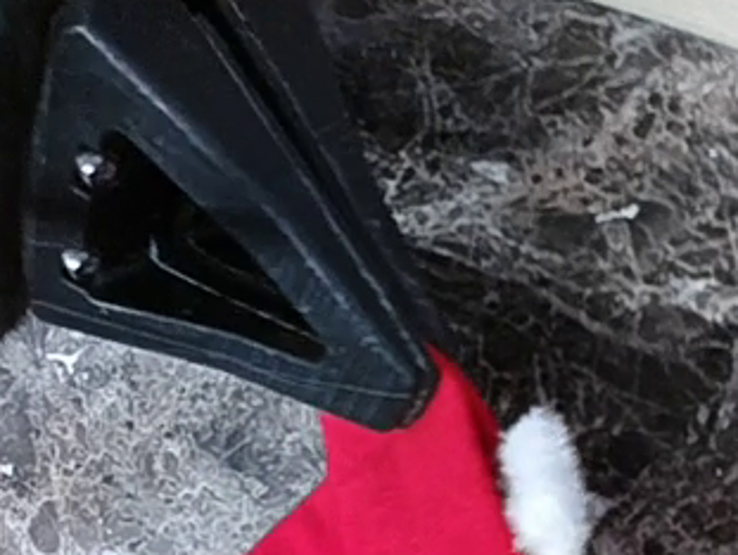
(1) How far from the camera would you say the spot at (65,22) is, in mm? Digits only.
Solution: 111
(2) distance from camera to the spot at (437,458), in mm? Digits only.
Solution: 120
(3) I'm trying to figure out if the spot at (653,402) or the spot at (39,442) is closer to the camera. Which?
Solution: spot at (653,402)
